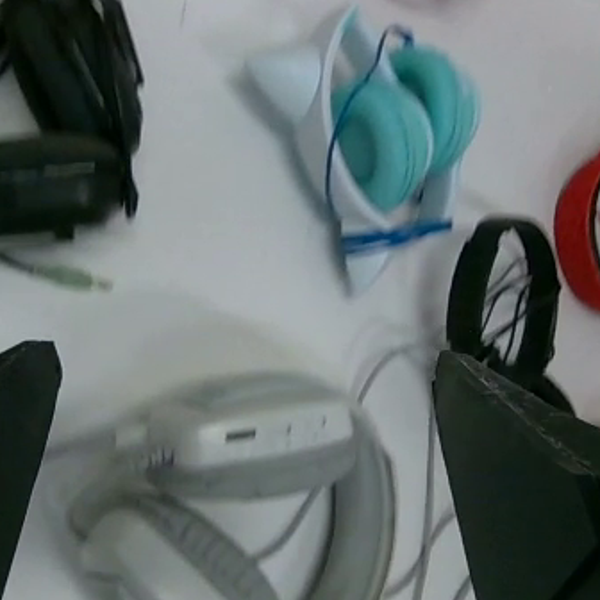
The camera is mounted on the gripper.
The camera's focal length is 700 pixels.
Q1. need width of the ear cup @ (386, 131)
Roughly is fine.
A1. Roughly 6 centimeters.

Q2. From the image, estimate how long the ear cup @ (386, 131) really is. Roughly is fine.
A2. Roughly 8 centimeters.

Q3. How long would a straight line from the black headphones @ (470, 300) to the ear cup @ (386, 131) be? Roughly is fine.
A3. Roughly 14 centimeters.

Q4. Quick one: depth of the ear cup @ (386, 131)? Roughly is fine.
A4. Roughly 43 centimeters.

